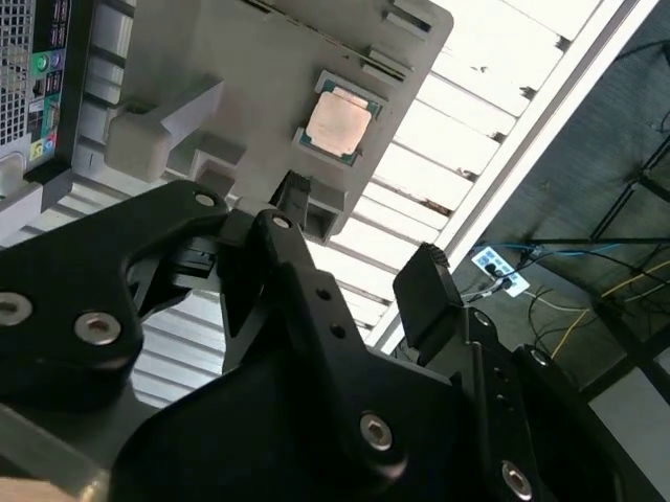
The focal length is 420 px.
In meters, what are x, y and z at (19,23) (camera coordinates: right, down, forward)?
(-0.194, -0.139, 0.254)

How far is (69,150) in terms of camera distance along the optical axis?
349 millimetres

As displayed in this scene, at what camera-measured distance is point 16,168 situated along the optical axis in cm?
30.8

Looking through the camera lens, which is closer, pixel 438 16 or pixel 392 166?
pixel 438 16

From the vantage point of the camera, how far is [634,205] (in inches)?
48.18

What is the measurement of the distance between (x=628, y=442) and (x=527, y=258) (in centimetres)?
81.4

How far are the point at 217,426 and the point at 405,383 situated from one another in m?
0.040

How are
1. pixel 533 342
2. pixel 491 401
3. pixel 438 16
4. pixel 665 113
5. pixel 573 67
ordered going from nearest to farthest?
pixel 491 401
pixel 438 16
pixel 573 67
pixel 665 113
pixel 533 342

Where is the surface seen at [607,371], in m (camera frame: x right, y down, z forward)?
(1.080, 0.488, 1.615)

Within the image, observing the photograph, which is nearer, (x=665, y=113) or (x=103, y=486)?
(x=103, y=486)

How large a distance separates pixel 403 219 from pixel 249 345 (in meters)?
0.310

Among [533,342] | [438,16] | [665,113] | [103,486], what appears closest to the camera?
[103,486]

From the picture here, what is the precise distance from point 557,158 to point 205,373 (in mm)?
1124

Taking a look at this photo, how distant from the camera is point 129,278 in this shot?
7.9cm

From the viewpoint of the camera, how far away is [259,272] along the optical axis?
0.106 meters

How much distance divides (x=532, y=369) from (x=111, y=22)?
36.5cm

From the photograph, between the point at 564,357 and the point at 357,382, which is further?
the point at 564,357

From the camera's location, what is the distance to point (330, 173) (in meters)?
0.363

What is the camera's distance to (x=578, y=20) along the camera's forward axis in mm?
301

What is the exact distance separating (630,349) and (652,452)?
43.7cm

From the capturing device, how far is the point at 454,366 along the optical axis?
0.102 meters

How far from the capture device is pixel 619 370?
5.160ft

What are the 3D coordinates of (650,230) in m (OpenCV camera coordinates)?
(0.979, -0.054, 1.264)
